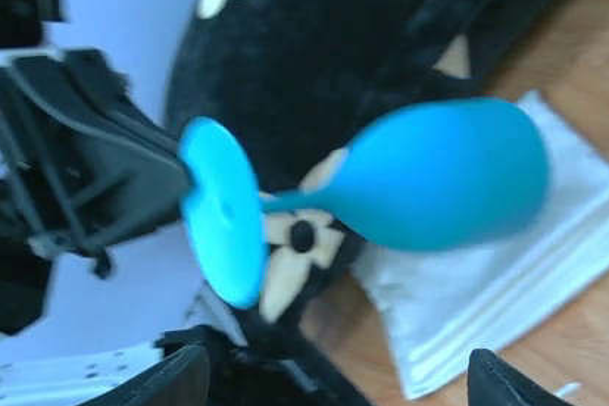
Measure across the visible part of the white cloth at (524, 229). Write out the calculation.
Real size ≈ 24.3 cm
Endpoints: (393, 356), (599, 157)
Size in pixels = sqrt((599 - 393)^2 + (356 - 157)^2) = 286 px
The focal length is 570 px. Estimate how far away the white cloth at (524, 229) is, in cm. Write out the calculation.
Depth = focal length * real size / size in pixels = 570 * 24.3 / 286 = 48.4 cm
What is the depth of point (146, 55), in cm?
73.4
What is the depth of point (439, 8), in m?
0.461
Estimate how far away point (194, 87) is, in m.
0.538
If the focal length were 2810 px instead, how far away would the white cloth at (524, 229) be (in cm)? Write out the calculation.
Depth = focal length * real size / size in pixels = 2810 * 24.3 / 286 = 238.8 cm
